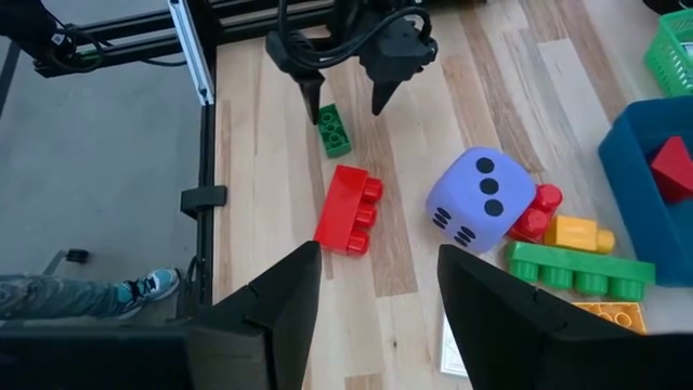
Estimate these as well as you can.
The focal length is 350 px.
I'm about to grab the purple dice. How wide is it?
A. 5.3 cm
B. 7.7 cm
B.
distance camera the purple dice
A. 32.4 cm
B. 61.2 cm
A.
